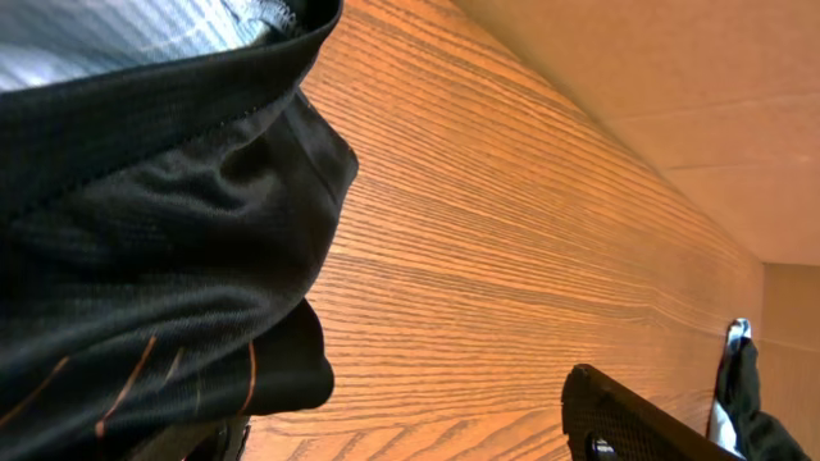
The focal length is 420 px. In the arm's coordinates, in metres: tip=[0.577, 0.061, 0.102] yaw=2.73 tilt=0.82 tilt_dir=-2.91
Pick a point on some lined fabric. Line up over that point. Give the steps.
Lined fabric: at (74, 39)
Going straight down, the gripper lands at: (242, 307)
Offset right in the image ≈ -0.057 m
Offset up in the image ≈ 0.094 m
Image right, in the arm's axes = (cos(yaw), sin(yaw)) = (cos(2.73), sin(2.73)) = (-0.916, 0.400)
Image up, in the arm's axes = (-sin(yaw), cos(yaw)) = (-0.400, -0.916)
Move = offset right × image right + offset up × image up = -0.057 × (-0.916, 0.400) + 0.094 × (-0.400, -0.916) = (0.015, -0.109) m
Goal = tip + move = (0.577, 0.061) + (0.015, -0.109) = (0.592, -0.048) m
Distance to move = √(0.015² + (-0.109)²) = 0.110 m
Lined up before moving (within 0.02 m)? 0.110 ≥ 0.02, so no
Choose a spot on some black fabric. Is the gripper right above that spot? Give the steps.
Black fabric: at (177, 165)
Going straight down, the gripper lands at: (242, 307)
Offset right in the image ≈ -0.029 m
Offset up in the image ≈ 0.055 m
Image right, in the arm's axes = (cos(yaw), sin(yaw)) = (cos(2.73), sin(2.73)) = (-0.916, 0.400)
Image up, in the arm's axes = (-sin(yaw), cos(yaw)) = (-0.400, -0.916)
Move = offset right × image right + offset up × image up = -0.029 × (-0.916, 0.400) + 0.055 × (-0.400, -0.916) = (0.005, -0.062) m
Goal = tip + move = (0.577, 0.061) + (0.005, -0.062) = (0.582, -0.001) m
Distance to move = √(0.005² + (-0.062)²) = 0.062 m
Lined up (within 0.02 m)? 0.062 ≥ 0.02, so no
